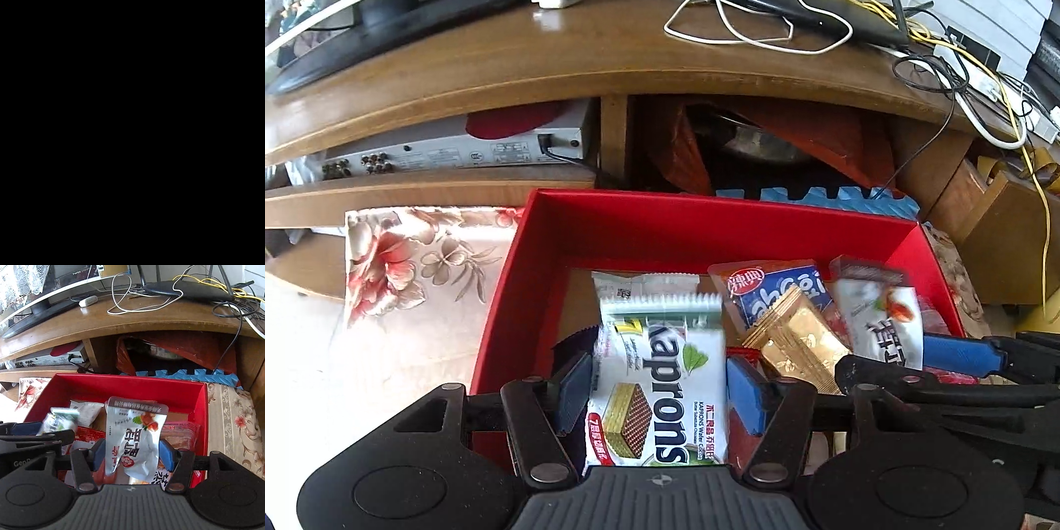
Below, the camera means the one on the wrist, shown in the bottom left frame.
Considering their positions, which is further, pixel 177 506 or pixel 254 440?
pixel 254 440

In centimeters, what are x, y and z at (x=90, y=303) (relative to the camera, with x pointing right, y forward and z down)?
(-12.8, 39.1, -29.1)

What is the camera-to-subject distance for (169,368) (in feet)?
1.151

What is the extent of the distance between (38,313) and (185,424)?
0.743 m

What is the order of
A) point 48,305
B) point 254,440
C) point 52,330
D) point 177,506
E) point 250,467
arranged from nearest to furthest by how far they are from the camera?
point 177,506
point 250,467
point 254,440
point 52,330
point 48,305

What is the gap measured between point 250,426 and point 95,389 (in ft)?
0.963

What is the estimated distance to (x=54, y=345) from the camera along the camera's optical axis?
27.4 cm

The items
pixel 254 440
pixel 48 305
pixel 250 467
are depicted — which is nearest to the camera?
pixel 250 467

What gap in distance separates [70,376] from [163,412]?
202mm

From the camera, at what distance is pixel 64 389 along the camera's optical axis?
301mm

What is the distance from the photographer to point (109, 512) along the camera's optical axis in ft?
0.132

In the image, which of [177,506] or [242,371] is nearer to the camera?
[177,506]

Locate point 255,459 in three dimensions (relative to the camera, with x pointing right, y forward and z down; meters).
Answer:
(0.203, 0.172, 0.097)

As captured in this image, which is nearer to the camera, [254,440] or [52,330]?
[254,440]

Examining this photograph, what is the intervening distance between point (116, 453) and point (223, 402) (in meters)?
0.221

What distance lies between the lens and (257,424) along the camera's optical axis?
20.4 centimetres

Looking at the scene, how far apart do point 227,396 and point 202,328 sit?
0.443 feet

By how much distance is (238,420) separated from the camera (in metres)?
0.219

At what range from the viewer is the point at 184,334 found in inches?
12.93

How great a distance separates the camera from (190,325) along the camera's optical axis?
0.221m

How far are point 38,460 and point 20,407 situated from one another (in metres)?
0.369

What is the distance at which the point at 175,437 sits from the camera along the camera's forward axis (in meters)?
0.161

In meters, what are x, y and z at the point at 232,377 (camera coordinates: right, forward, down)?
(0.227, 0.291, -0.050)
